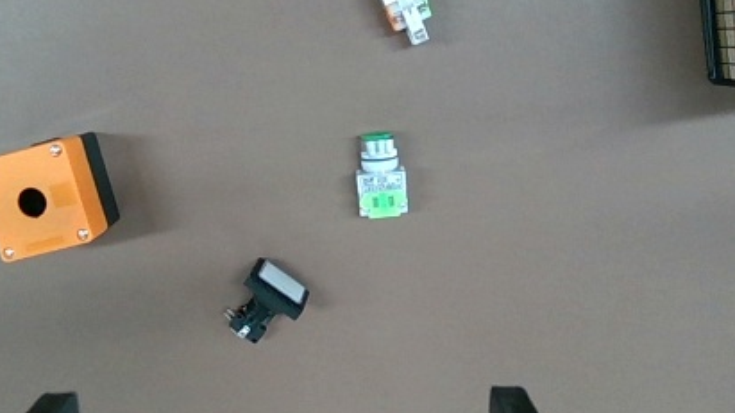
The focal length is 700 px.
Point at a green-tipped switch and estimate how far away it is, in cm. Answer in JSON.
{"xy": [381, 181], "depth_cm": 52.8}
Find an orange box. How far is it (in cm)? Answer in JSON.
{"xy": [47, 193], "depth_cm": 49.6}
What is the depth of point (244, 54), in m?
0.54
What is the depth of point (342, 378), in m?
0.58
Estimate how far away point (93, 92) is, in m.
0.55
